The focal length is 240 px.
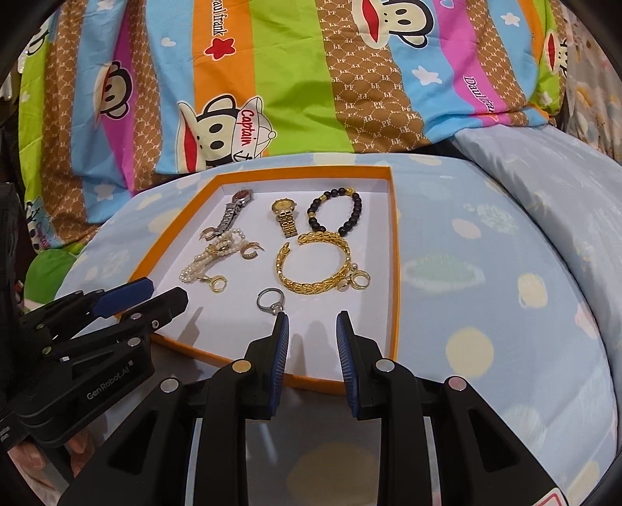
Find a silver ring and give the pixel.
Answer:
[271, 301]

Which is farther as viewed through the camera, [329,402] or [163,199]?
[163,199]

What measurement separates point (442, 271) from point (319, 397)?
0.13 metres

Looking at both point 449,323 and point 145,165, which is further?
point 145,165

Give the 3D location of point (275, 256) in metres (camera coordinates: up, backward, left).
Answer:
(0.004, -0.198, 0.031)

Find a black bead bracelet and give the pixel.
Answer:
(336, 212)

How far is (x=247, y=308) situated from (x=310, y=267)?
0.06 metres

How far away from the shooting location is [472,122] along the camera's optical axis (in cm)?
31.3

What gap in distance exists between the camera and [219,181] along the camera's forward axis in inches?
10.86

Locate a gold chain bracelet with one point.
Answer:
(315, 268)

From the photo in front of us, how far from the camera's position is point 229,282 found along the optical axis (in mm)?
185

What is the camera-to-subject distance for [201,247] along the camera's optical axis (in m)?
0.22

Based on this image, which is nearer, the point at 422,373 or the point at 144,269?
the point at 422,373

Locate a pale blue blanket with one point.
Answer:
(544,175)

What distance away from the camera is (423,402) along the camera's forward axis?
0.206ft

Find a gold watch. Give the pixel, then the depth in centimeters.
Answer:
(284, 217), 22.3 centimeters

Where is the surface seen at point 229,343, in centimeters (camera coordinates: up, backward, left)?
(-5.4, -14.6, 5.4)

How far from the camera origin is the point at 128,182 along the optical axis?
1.489 feet

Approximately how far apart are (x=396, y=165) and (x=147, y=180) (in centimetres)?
52.5

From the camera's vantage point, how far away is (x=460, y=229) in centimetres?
19.4

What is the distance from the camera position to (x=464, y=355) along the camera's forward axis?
11.7 centimetres

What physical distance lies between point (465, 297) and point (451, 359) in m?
0.05

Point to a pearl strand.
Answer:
[210,256]
